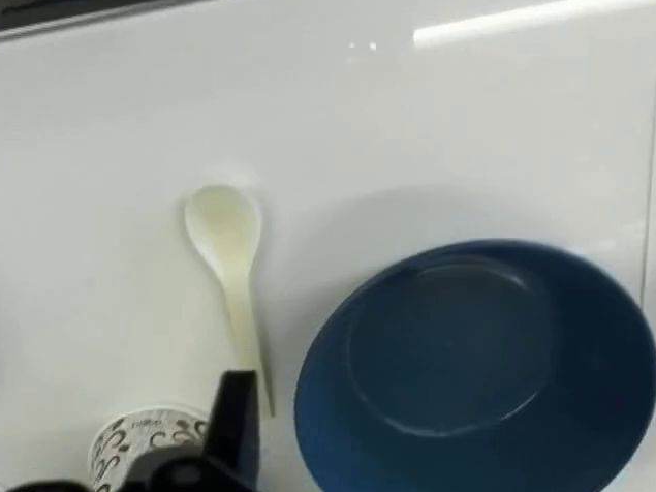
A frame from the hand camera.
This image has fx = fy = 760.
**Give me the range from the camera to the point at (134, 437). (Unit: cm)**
40.3 cm

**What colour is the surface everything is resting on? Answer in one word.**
White

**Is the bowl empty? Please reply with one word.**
Yes

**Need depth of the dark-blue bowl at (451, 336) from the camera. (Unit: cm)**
41.4 cm

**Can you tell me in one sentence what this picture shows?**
A pale spoon, a dark-blue bowl and a partly hidden patterned item sit on a glossy white surface, with a black gripper at the bottom edge.

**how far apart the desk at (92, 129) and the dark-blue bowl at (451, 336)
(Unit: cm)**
21.4 cm

